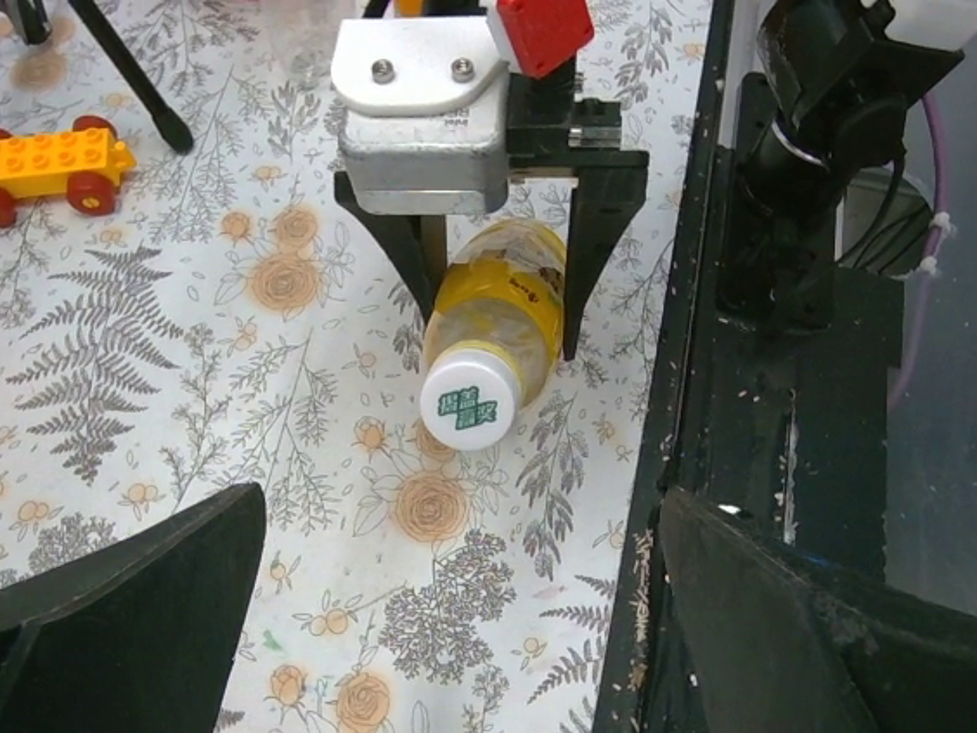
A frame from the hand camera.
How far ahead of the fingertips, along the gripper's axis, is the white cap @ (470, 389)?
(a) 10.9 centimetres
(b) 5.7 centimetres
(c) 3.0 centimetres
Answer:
b
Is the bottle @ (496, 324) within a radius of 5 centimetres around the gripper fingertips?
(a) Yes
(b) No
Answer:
b
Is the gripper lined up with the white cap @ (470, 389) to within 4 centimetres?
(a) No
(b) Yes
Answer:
b
